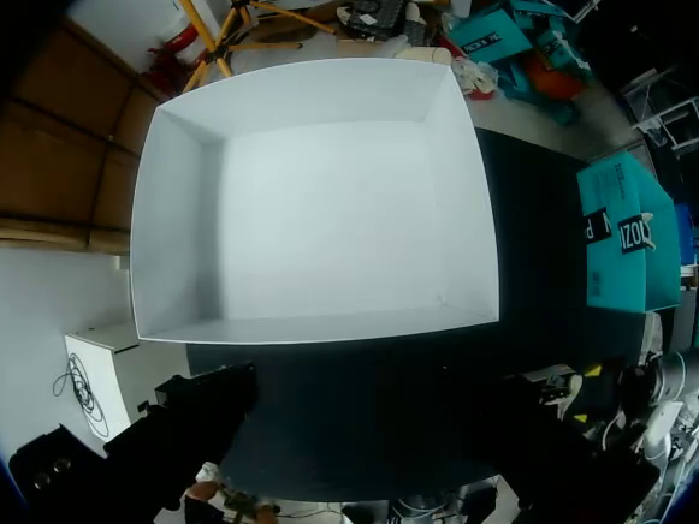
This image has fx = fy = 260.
Input: is pixel [330, 81] nearer to camera compared to pixel [272, 236]
Format: JSON
Output: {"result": true}
Input: I want to know how far pixel [391, 202] is from the camera. In mm, please. Format: JSON
Output: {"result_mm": 348}
Input: Which of the two, pixel [262, 101] or pixel [439, 201], is further from the camera? Format: JSON
Output: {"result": "pixel [439, 201]"}
Input: Give the 3D distance separating pixel [342, 362] and pixel [262, 101]. In mm, please. Format: JSON
Output: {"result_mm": 377}
Input: Can you tell how far pixel [342, 362] is from the camera in mm? Format: JSON
Output: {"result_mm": 338}
